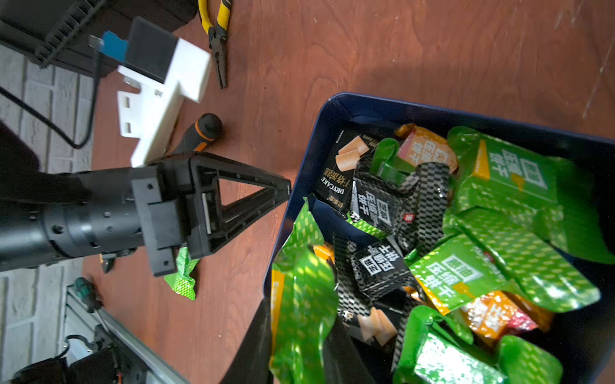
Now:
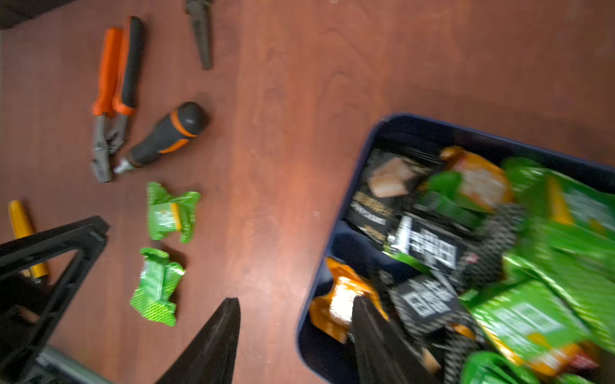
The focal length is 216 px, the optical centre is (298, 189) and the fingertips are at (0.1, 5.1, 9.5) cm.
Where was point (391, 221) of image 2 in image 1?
[348, 190]
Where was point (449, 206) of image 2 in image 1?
[390, 171]
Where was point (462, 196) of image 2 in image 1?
[402, 162]
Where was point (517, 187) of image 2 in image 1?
[459, 154]
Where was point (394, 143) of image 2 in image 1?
[359, 125]
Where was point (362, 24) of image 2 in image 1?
[337, 35]
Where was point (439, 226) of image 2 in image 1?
[376, 186]
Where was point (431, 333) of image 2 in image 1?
[382, 293]
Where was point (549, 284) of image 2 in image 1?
[475, 236]
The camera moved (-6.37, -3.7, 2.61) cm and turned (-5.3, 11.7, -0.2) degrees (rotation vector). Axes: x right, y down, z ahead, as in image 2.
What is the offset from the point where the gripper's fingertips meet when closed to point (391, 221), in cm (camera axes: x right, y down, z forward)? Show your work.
Match in image 1: (348, 190)
Lens distortion: small
Corrected for the turn = (348, 190) rotated by (5.3, -11.7, 0.2) degrees = (303, 170)
Parallax in x = 303 - 391 = -88 px
Pixels from centre = 303 - 298 = 5 px
Depth = (focal length × move right - pixels from centre × move ahead) / parallax = (216 × (-6.37) - 5 × 2.61) / (-88) = (-1375.92 - 13.05) / (-88) = -1388.97 / (-88) = 15.8 cm
Right of the camera = (x - centre x) × depth / focal length = (391 - 298) × 15.8 / 216 = 6.8 cm
Down from the camera = (y - centre y) × depth / focal length = (221 - 189) × 15.8 / 216 = 2.3 cm
From the fingertips = (right, down, depth) - fingertips = (6.8, 2.3, 15.8) - (0.1, 5.1, 9.5) = (6.7, -2.8, 6.3) cm
Between the fingers? no
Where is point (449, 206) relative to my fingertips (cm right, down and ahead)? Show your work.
Match in image 1: (390, 171)
Lens distortion: small
Corrected for the turn = (390, 171) rotated by (5.3, -11.7, 0.2) degrees = (342, 153)
Parallax in x = 342 - 449 = -107 px
Pixels from centre = 342 - 298 = 44 px
Depth = (focal length × move right - pixels from centre × move ahead) / parallax = (216 × (-6.37) - 44 × 2.61) / (-107) = (-1375.92 - 114.84) / (-107) = -1490.76 / (-107) = 13.9 cm
Right of the camera ≈ 9.8 cm
Down from the camera ≈ 1.0 cm
From the fingertips = (right, down, depth) - fingertips = (9.8, 1.0, 13.9) - (0.1, 5.1, 9.5) = (9.7, -4.1, 4.4) cm
Between the fingers? no
